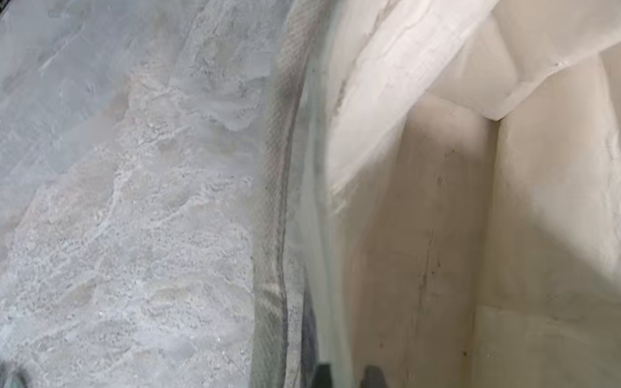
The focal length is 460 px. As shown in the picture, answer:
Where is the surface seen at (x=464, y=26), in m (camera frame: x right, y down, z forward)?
(0.054, -0.055, 0.150)

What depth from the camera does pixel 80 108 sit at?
0.343 meters

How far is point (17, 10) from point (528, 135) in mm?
383

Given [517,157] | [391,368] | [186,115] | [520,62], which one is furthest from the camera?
[186,115]

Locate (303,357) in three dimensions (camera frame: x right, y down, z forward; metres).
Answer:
(-0.001, 0.032, 0.103)

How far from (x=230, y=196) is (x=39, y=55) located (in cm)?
17.4

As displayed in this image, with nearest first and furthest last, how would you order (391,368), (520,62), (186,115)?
(520,62), (391,368), (186,115)

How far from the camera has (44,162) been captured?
1.099 ft

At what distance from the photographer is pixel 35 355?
31.8 centimetres

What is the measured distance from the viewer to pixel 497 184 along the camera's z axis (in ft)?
1.001

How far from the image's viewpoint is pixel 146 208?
340 millimetres

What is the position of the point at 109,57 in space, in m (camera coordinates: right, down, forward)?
(-0.154, -0.100, 0.352)

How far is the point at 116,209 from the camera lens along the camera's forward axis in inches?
13.27

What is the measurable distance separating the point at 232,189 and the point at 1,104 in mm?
173

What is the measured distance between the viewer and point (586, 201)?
0.855 ft

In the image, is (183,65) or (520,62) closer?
(520,62)

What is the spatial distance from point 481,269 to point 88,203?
272 mm

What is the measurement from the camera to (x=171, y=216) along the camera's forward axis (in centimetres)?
34.3

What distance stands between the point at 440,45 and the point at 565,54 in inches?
4.52

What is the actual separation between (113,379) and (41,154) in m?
0.152

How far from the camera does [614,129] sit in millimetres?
247

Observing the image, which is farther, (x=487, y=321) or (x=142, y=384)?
(x=142, y=384)

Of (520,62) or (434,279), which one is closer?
(520,62)
